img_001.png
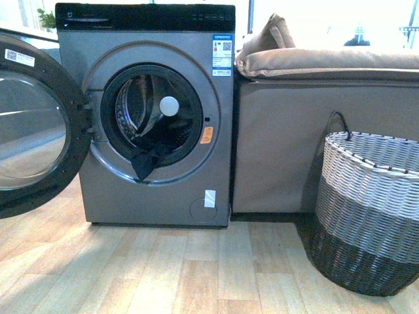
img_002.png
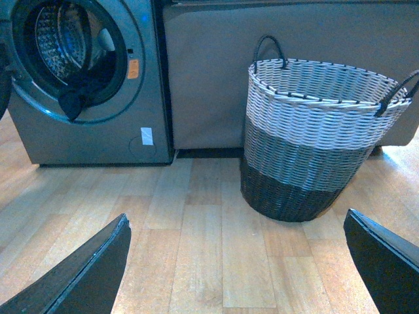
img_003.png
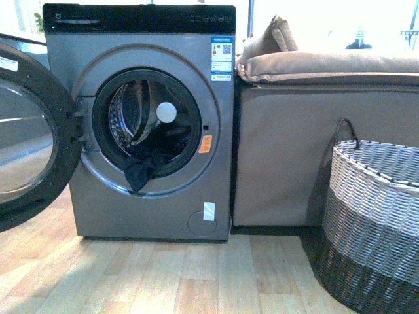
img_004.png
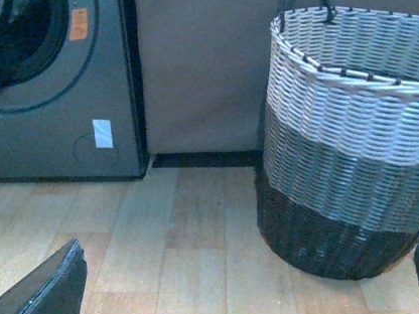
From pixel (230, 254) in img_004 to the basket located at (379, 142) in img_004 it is 40 cm.
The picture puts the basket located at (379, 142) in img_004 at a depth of 60 cm.
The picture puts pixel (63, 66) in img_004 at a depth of 87 cm.
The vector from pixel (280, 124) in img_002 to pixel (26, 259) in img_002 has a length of 80 cm.
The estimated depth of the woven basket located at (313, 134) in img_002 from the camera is 66 cm.
